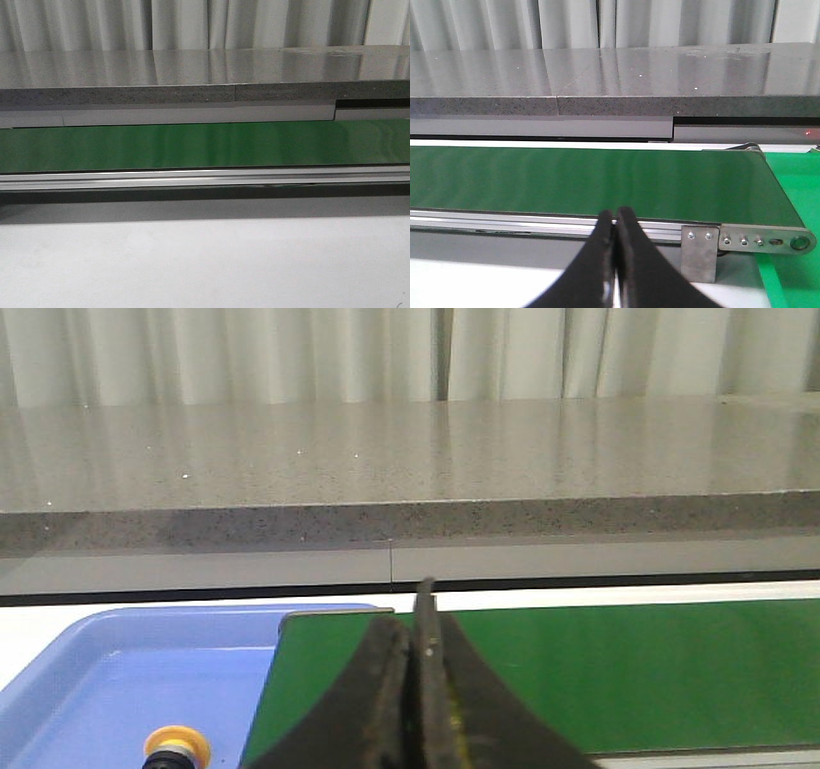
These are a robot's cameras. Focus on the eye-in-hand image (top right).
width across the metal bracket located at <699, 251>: 3 centimetres
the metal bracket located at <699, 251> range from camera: 30 centimetres
